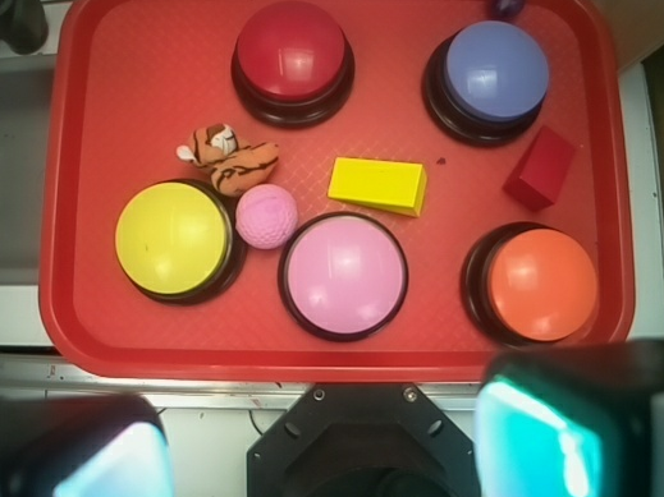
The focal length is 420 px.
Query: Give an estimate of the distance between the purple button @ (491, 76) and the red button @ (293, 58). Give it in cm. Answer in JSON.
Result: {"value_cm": 13.1}
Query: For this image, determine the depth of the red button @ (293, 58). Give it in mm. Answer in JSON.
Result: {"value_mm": 281}
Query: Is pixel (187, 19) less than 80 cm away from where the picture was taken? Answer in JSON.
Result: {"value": true}
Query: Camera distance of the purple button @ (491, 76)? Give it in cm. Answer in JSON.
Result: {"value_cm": 27.7}
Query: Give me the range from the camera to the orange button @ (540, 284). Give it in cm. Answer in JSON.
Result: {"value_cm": 26.1}
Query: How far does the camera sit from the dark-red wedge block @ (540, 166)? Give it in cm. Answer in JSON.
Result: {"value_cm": 28.8}
